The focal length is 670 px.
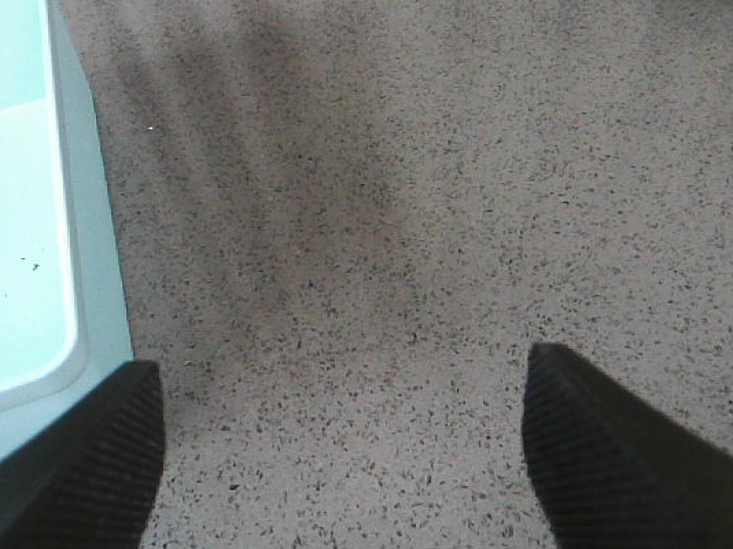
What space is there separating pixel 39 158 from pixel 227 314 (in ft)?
0.640

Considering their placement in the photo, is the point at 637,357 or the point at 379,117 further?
the point at 379,117

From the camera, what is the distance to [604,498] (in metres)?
0.088

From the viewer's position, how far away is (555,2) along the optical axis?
19.56 inches

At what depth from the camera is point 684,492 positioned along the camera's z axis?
0.073 meters

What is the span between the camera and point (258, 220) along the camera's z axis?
40.0 cm

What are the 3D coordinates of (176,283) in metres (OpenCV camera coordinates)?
(-0.107, 0.005, 0.380)

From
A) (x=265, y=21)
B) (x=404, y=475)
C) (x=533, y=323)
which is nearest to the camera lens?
(x=404, y=475)

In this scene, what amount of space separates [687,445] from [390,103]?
1.284ft

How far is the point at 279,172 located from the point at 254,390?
149 millimetres

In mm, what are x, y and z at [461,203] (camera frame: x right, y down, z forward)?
(56, -41, 392)

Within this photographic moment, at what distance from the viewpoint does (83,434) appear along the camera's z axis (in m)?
0.087

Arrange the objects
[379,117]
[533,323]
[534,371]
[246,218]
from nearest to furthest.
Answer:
[534,371]
[533,323]
[246,218]
[379,117]

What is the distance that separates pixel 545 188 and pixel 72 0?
0.442m

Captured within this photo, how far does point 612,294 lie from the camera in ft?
1.135

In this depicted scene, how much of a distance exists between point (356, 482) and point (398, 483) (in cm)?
1.9

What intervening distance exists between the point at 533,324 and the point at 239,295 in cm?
15.6

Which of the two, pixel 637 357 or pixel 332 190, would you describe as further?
pixel 332 190

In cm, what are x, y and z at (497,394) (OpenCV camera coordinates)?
(6.1, 5.6, 32.2)

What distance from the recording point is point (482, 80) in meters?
0.452

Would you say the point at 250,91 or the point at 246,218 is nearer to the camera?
the point at 246,218

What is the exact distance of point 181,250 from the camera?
393mm

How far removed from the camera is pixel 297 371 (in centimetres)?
34.1
